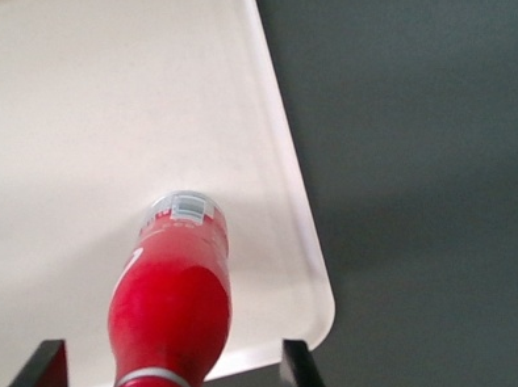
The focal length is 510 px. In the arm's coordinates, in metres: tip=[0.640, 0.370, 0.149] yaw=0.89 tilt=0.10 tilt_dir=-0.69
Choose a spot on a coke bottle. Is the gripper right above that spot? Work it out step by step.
Coke bottle: pixel (167, 305)
Spot straight below the gripper: (167, 360)
Offset right in the picture ≈ -0.002 m
Offset up in the picture ≈ 0.010 m
Picture right, in the arm's axes = (cos(yaw), sin(yaw)) = (cos(0.89), sin(0.89)) = (0.629, 0.777)
Picture up, in the arm's axes = (-sin(yaw), cos(yaw)) = (-0.777, 0.629)
Move = offset right × picture right + offset up × picture up = -0.002 × (0.629, 0.777) + 0.010 × (-0.777, 0.629) = (-0.009, 0.005) m
Target = tip + move = (0.640, 0.370) + (-0.009, 0.005) = (0.631, 0.375) m
Length of the move = √((-0.009)² + 0.005²) = 0.010 m
Lined up (within 0.02 m)? 0.010 < 0.02, so yes
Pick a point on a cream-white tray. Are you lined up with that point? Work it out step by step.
Cream-white tray: pixel (9, 160)
Spot straight below the gripper: (167, 360)
Offset right in the picture ≈ -0.103 m
Offset up in the picture ≈ 0.036 m
Picture right, in the arm's axes = (cos(yaw), sin(yaw)) = (cos(0.89), sin(0.89)) = (0.629, 0.777)
Picture up, in the arm's axes = (-sin(yaw), cos(yaw)) = (-0.777, 0.629)
Move = offset right × picture right + offset up × picture up = -0.103 × (0.629, 0.777) + 0.036 × (-0.777, 0.629) = (-0.093, -0.057) m
Target = tip + move = (0.640, 0.370) + (-0.093, -0.057) = (0.547, 0.313) m
Length of the move = √((-0.093)² + (-0.057)²) = 0.109 m
Lined up (within 0.02 m)? 0.109 ≥ 0.02, so no
